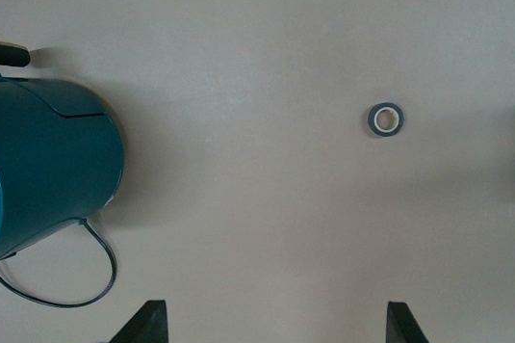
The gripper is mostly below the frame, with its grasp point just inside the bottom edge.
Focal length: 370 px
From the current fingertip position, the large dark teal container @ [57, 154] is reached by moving 11.5in to the left, 2.9in up and 11.9in forward.
